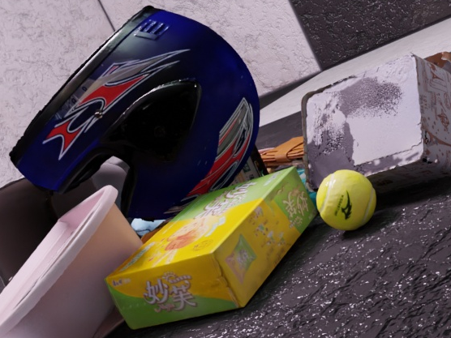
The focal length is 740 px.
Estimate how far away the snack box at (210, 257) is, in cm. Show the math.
Edge pixels: (127, 326), (304, 182)
Actual size ≈ 25.7 cm
Apparent size = sqrt((304 - 127)^2 + (326 - 182)^2) = 228 px
Distance from the camera = focal length * actual size / apparent size = 740 * 25.7 / 228 = 83.4 cm
